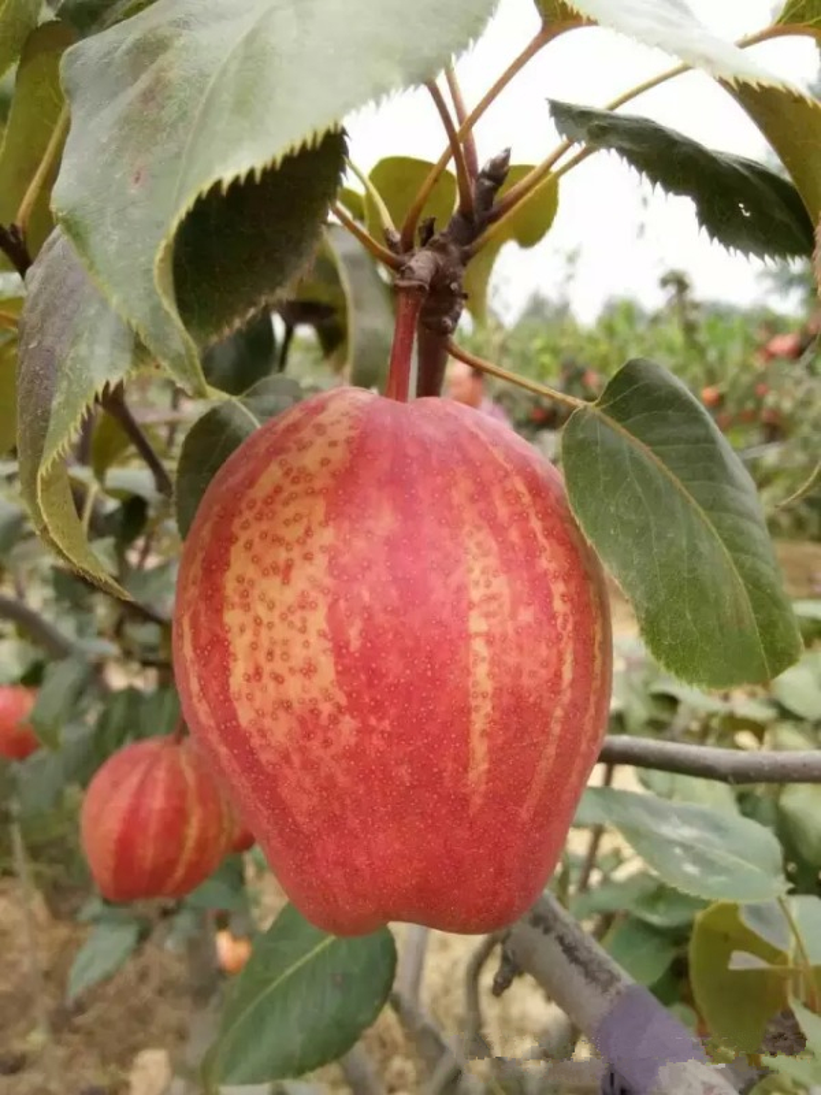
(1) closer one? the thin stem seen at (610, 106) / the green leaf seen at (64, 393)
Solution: the green leaf
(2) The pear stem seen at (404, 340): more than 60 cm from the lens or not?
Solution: no
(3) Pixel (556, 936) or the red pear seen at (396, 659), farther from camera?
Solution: pixel (556, 936)
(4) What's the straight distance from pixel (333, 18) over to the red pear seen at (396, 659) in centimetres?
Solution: approximately 9.8 cm
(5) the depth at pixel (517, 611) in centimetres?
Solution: approximately 24.9 cm
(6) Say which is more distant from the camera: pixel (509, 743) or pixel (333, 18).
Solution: pixel (509, 743)
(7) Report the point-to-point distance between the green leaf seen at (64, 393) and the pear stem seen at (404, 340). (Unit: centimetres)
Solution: approximately 7.2 cm
